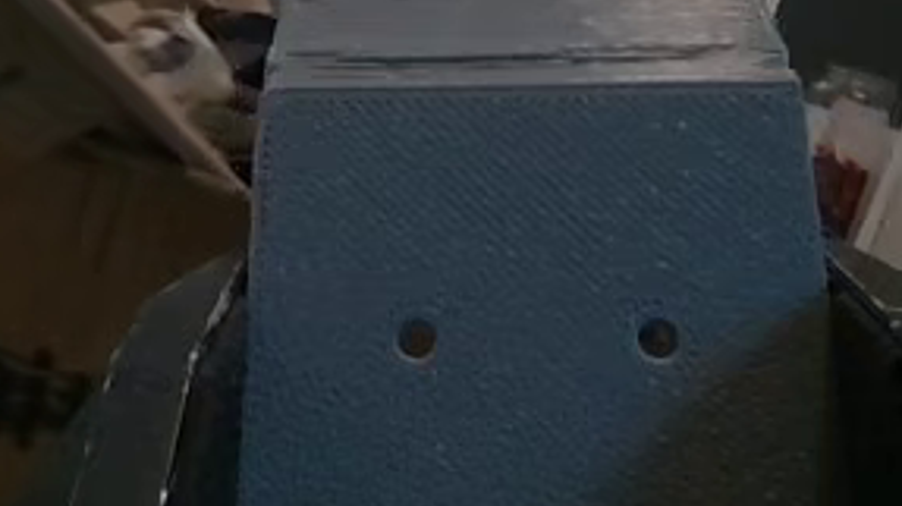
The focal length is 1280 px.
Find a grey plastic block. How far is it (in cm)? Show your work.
Pixel: (545, 416)
Opposite edges: (248, 283), (820, 273)
Size in pixels = sqrt((820 - 248)^2 + (283 - 273)^2) = 572 px
Physical size ≈ 4.3 cm
Distance = focal length * physical size / size in pixels = 1280 * 4.3 / 572 = 9.6 cm
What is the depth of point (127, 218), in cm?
43.6
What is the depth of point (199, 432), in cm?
8.4
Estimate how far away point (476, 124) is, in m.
0.10
